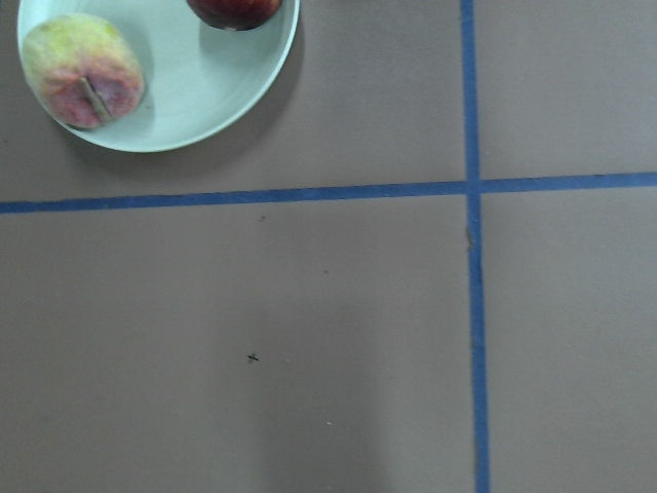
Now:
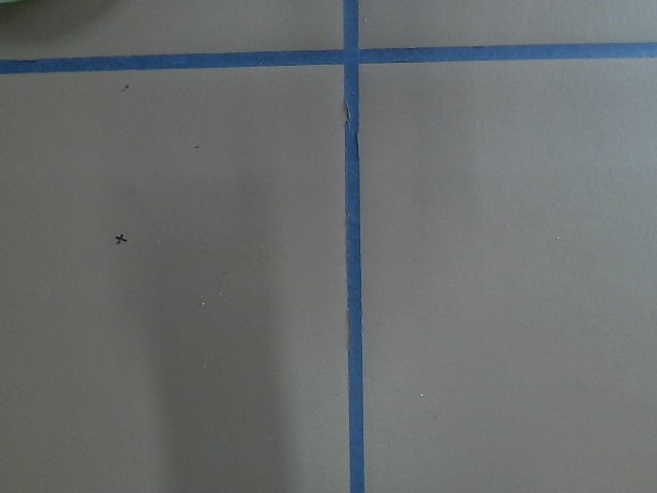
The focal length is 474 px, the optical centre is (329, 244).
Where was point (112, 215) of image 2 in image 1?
[246, 334]
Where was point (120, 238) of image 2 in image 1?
[252, 357]
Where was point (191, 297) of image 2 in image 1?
[318, 416]
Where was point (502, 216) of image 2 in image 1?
[633, 341]
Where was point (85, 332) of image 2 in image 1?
[217, 447]
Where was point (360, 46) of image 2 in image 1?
[482, 177]
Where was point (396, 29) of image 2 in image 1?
[516, 160]
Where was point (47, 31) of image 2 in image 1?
[194, 169]
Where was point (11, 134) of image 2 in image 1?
[159, 259]
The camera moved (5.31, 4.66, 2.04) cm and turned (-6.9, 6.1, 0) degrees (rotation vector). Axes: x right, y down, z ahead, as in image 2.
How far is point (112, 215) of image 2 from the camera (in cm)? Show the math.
Match in image 1: (246, 334)
Lens distortion: small
With the camera's turn undone = (246, 334) rotated by (6.9, -6.1, 0) degrees = (194, 277)
Shift in x = 194 − 112 = 82 px
Pixels from centre = 194 − 329 = -135 px
Depth = (focal length × move right − pixels from centre × move ahead) ÷ shift = (474 × 5.31 − (-135) × 2.04) ÷ 82 = (2516.94 − (-275.4)) ÷ 82 = 2792.34 ÷ 82 = 34.1 cm
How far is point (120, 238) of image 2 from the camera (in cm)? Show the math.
Match in image 1: (252, 357)
Lens distortion: small
With the camera's turn undone = (252, 357) rotated by (6.9, -6.1, 0) degrees = (201, 300)
Shift in x = 201 − 120 = 81 px
Pixels from centre = 201 − 329 = -128 px
Depth = (focal length × move right − pixels from centre × move ahead) ÷ shift = (474 × 5.31 − (-128) × 2.04) ÷ 81 = (2516.94 − (-261.12)) ÷ 81 = 2778.06 ÷ 81 = 34.3 cm
